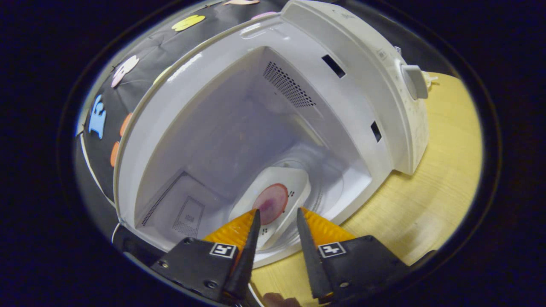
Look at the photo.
<question>Has pixel (303, 99) got more than 20 centimetres of space between it and the camera? (Y/N)</question>
<answer>N</answer>
<question>Depth-wise, which is further back, pixel (296, 62) or pixel (252, 220)? Answer in a sentence.</question>
<answer>Comparing pixel (296, 62) with pixel (252, 220), the object at greater depth is pixel (252, 220).</answer>
<question>Estimate the camera's range to pixel (211, 65). Answer in a sentence.</question>
<answer>Relative to the camera, pixel (211, 65) sits at a depth of 6.1 centimetres.</answer>
<question>Would pixel (347, 182) be more than 7 centimetres from the camera in this shot? (Y/N)</question>
<answer>Y</answer>
<question>How far is pixel (339, 211) to pixel (252, 220)? Answer in a sentence.</question>
<answer>Measured point to point, pixel (339, 211) and pixel (252, 220) are 9.6 centimetres apart.</answer>
